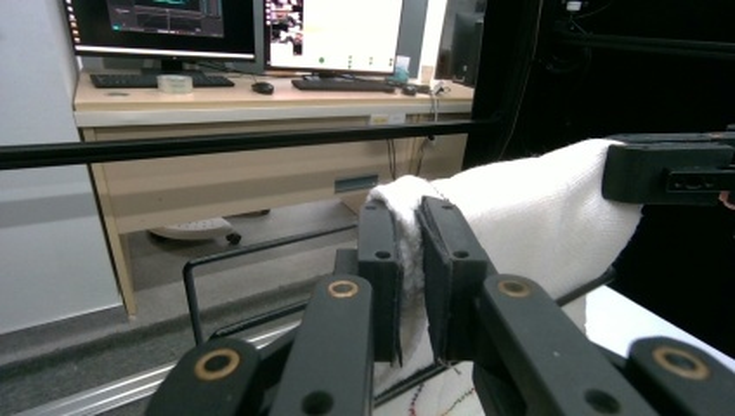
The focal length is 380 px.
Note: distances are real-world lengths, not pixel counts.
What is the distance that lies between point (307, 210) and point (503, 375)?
2.142 metres

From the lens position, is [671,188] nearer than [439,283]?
No

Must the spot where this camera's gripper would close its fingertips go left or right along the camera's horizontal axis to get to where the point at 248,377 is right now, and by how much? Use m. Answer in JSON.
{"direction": "left", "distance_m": 0.027}

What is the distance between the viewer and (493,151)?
1.480 m

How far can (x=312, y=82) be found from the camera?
1563 mm

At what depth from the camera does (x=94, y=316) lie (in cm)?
122.8

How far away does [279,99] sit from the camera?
51.38 inches

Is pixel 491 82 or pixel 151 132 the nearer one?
pixel 151 132

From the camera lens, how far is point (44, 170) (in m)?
1.000

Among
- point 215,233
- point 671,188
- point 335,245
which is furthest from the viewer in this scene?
point 335,245

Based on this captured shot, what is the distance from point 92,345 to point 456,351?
1.479 meters

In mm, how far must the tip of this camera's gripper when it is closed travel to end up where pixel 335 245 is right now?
1775

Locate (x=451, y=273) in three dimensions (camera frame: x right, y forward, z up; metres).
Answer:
(0.017, 0.076, -0.013)

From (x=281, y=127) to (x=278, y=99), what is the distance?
0.099 m

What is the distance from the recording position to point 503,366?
0.067 m

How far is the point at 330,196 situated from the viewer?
5.222ft

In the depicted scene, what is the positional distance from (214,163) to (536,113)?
3.965 feet

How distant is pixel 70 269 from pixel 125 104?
534mm

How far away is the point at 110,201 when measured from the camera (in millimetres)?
1138

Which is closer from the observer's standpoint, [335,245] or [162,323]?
[162,323]

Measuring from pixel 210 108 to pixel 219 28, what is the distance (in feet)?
1.602

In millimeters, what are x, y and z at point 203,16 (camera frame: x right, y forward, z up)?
(-612, 1390, 715)

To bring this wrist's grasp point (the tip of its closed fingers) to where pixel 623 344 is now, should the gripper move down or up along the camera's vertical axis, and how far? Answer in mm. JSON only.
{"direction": "down", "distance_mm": 186}

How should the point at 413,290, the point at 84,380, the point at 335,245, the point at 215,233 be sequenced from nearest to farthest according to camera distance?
the point at 413,290 → the point at 84,380 → the point at 215,233 → the point at 335,245

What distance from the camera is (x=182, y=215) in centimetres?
128.8

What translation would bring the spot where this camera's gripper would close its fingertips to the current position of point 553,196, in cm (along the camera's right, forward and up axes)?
(6.5, 3.6, 1.2)

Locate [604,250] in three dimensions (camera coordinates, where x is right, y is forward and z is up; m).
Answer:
(0.105, 0.167, -0.019)
